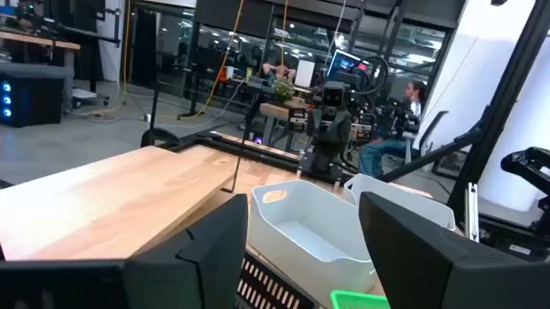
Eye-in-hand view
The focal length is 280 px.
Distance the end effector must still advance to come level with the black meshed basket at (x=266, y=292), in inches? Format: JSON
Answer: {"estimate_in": 5.3}
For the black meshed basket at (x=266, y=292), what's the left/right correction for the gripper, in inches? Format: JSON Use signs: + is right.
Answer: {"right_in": -0.9}
